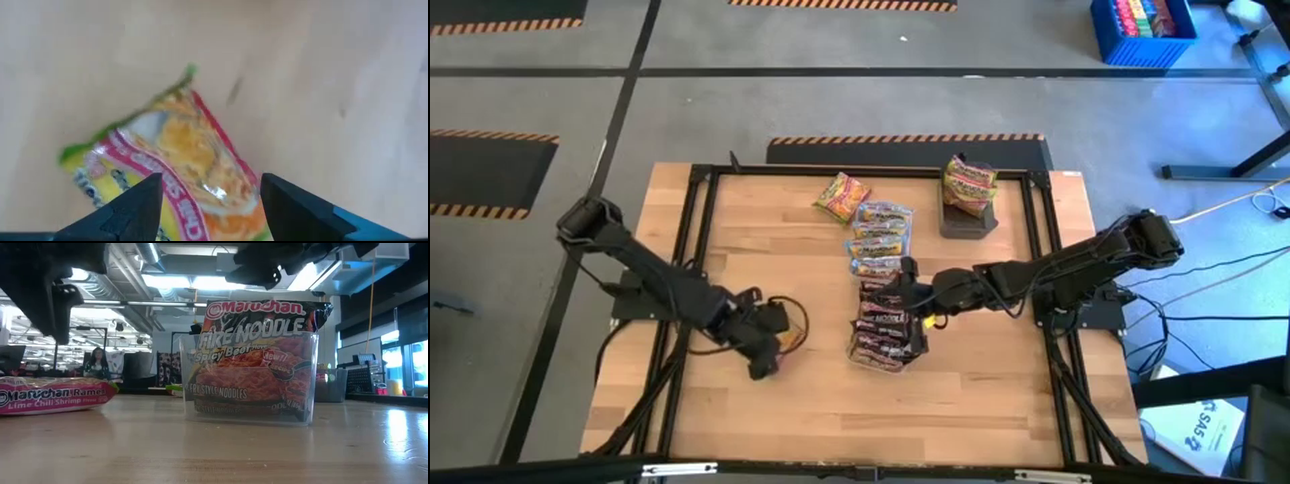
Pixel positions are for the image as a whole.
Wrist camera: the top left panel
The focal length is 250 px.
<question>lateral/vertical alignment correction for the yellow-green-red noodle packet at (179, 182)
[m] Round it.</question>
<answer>left by 0.02; down by 0.02</answer>
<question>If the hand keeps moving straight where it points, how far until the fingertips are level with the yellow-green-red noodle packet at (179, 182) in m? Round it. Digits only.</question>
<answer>0.04</answer>
